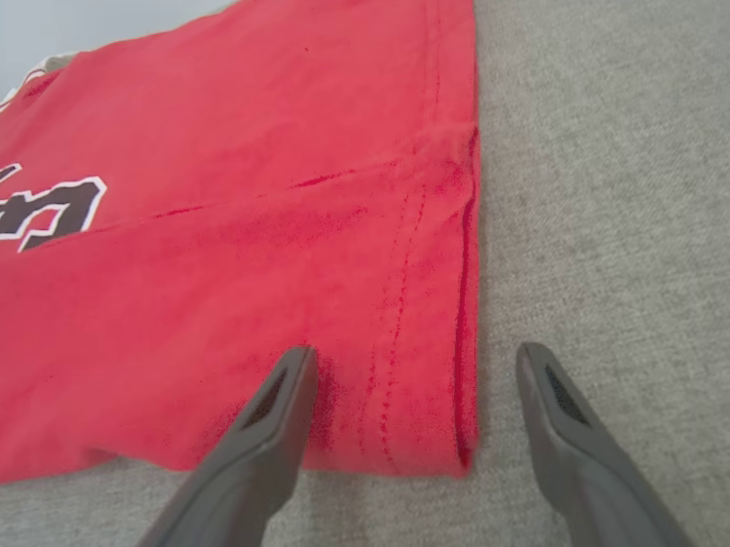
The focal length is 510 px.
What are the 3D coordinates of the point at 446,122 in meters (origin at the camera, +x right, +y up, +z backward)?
(0.025, 0.045, -0.157)

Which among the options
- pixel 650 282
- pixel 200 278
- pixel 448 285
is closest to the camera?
pixel 650 282

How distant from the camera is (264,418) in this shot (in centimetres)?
9.3

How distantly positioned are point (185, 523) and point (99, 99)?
0.279 m

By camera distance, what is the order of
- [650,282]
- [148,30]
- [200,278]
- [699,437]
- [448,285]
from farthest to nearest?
[148,30] → [200,278] → [448,285] → [650,282] → [699,437]

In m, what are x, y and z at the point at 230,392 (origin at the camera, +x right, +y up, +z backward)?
(-0.034, -0.030, -0.129)

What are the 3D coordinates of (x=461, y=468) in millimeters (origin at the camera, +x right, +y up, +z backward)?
(19, -38, -93)

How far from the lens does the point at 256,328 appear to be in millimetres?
140

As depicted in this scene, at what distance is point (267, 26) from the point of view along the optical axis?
0.258 metres

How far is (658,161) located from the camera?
0.116 meters

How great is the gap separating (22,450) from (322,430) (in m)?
0.094

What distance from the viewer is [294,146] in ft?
0.601

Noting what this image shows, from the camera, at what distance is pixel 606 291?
0.335 feet

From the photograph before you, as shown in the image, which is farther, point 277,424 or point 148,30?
point 148,30

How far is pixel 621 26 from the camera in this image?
0.498ft

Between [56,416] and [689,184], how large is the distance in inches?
7.00

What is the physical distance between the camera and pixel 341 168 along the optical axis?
16.6 centimetres

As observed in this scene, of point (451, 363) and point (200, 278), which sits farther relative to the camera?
point (200, 278)

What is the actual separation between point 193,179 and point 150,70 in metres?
0.123

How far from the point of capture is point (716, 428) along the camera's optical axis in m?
0.079

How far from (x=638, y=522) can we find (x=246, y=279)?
0.399 ft

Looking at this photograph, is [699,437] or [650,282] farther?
[650,282]

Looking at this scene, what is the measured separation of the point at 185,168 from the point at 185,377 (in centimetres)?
9.2
